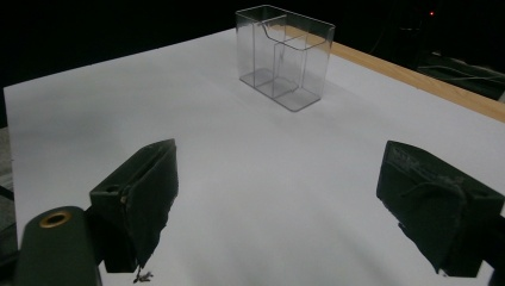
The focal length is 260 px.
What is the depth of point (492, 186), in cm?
24.9
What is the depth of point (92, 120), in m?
0.342
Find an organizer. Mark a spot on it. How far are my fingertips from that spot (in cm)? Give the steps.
Where the fingertips would meet: pixel (272, 162), depth ≈ 11.2 cm
Organizer: pixel (286, 56), depth ≈ 31.0 cm
Ahead = object depth - fingertip depth = 31.0 - 11.2 = 19.8 cm
Right of the fingertips ≈ 3.3 cm
Down from the fingertips ≈ -11.3 cm
Total distance = √(ahead² + right² + down²) = √(19.8² + 3.3² + (-11.3)²) = 23.0 cm
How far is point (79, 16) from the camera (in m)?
0.660
